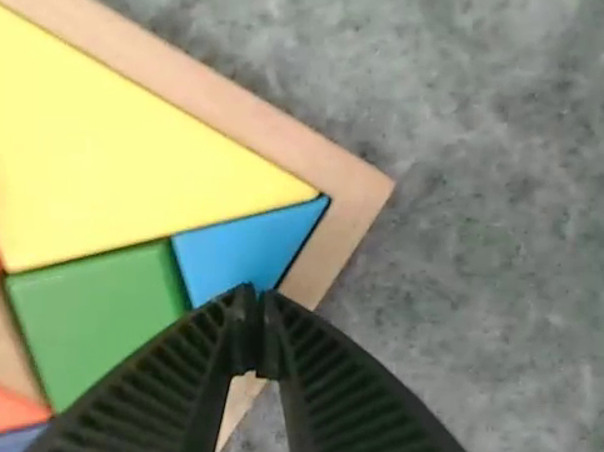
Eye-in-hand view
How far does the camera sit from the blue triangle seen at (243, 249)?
5.1 inches
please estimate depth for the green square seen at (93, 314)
5.1 inches
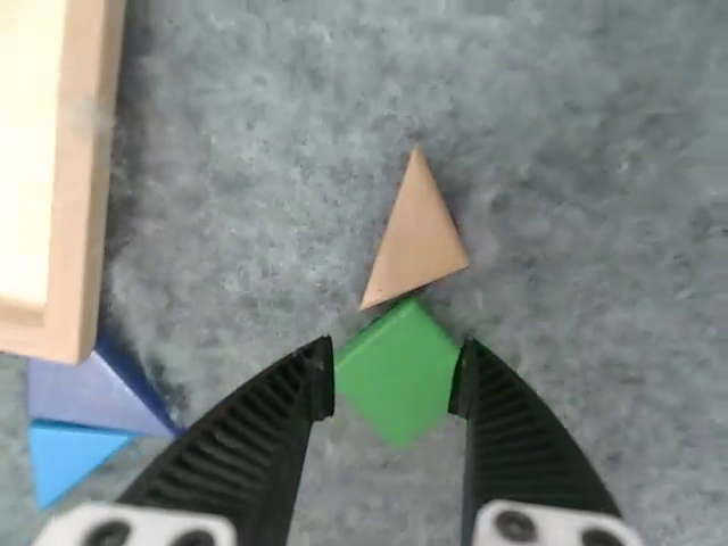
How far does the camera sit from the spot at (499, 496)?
3.1 inches
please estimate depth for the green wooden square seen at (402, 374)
6.0 inches
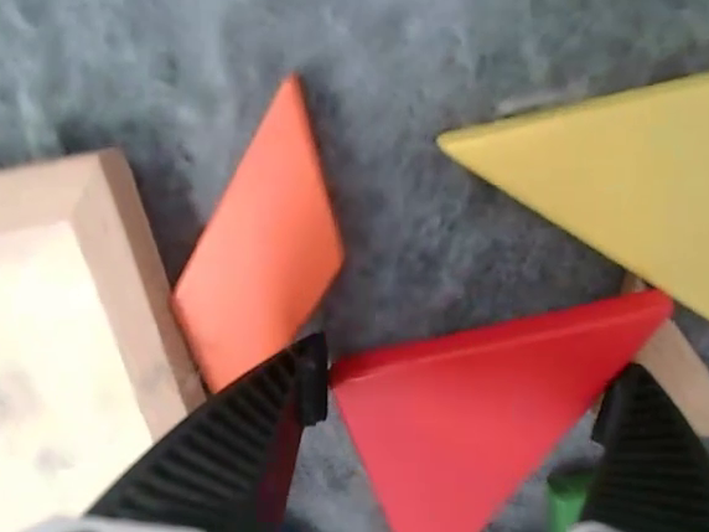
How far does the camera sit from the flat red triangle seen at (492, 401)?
4.4 inches
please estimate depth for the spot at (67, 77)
3.9 inches
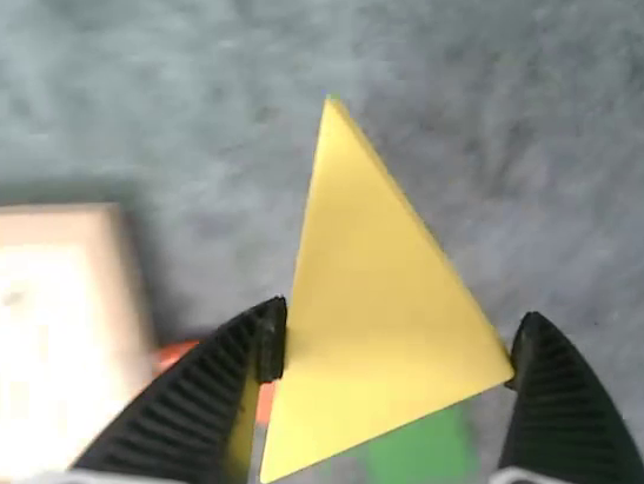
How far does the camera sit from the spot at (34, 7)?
5.4 inches
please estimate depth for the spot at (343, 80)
5.6 inches
